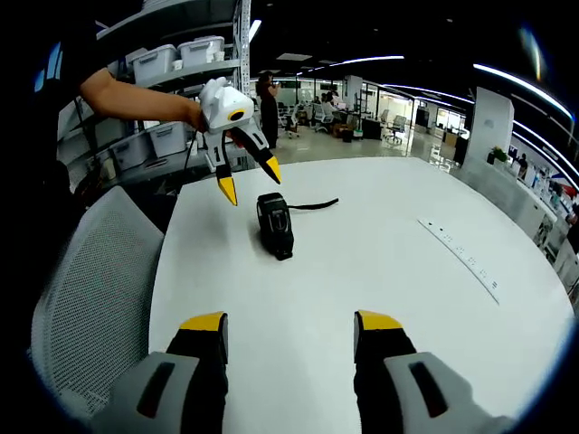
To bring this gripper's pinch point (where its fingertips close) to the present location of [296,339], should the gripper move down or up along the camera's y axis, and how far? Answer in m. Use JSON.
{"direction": "down", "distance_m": 0.080}

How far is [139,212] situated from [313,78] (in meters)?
6.589

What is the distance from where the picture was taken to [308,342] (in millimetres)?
199

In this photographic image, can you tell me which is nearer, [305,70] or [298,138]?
[298,138]

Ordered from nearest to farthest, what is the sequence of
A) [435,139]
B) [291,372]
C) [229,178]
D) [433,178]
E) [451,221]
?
[291,372]
[229,178]
[451,221]
[433,178]
[435,139]

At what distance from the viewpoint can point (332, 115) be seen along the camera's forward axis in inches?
173.32

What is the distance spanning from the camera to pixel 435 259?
291mm

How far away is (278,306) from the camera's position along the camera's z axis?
24.0 cm

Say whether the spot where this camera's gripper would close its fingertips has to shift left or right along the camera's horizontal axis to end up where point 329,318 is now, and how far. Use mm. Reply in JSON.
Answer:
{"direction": "right", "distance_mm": 44}

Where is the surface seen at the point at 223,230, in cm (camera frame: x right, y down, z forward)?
(-14.3, 1.4, 37.6)

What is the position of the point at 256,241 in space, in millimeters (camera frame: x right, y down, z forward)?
(-67, 34, 347)

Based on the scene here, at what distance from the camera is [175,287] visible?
0.842 ft

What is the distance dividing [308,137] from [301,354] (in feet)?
15.325

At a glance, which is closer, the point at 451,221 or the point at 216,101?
the point at 216,101

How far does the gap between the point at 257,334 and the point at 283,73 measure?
6.713 m

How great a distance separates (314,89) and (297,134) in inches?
87.47

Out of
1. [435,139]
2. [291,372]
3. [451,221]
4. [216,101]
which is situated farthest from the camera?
[435,139]

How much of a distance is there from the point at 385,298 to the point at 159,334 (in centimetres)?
33.1

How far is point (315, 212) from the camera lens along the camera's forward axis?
0.418 metres

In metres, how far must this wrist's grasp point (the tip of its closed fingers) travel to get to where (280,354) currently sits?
0.112

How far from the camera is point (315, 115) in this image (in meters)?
4.593

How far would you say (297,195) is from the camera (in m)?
0.483

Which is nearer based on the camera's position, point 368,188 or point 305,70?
point 368,188

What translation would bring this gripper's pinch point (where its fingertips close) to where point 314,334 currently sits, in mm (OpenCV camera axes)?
(23, 75, 83)

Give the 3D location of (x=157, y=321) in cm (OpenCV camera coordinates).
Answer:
(-19.8, 14.4, 20.2)

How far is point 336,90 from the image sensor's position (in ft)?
15.518

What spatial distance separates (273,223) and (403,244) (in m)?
0.253
